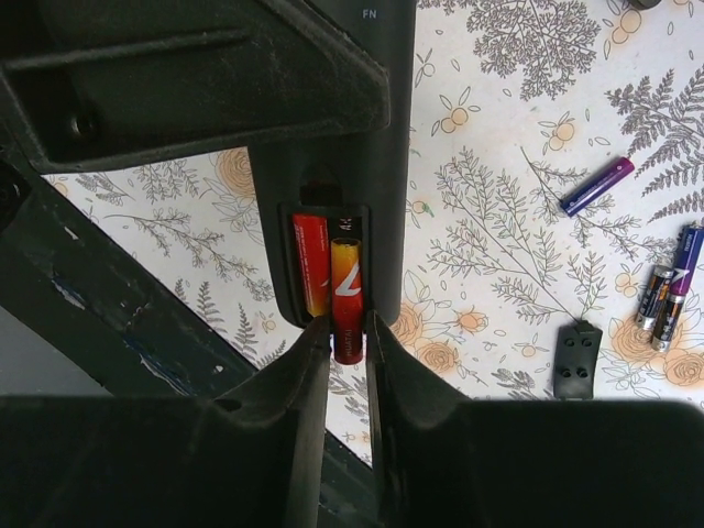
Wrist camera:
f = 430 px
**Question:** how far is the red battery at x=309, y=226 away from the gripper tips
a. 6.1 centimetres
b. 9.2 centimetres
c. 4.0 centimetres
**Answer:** c

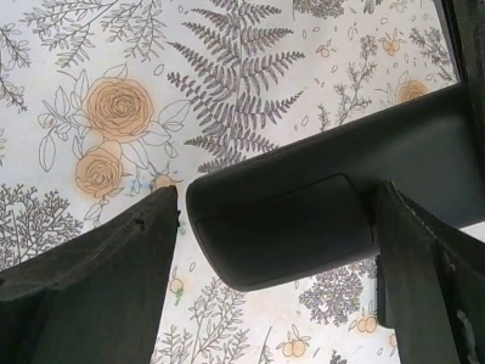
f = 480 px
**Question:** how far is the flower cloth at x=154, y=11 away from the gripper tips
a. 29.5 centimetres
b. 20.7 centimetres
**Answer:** b

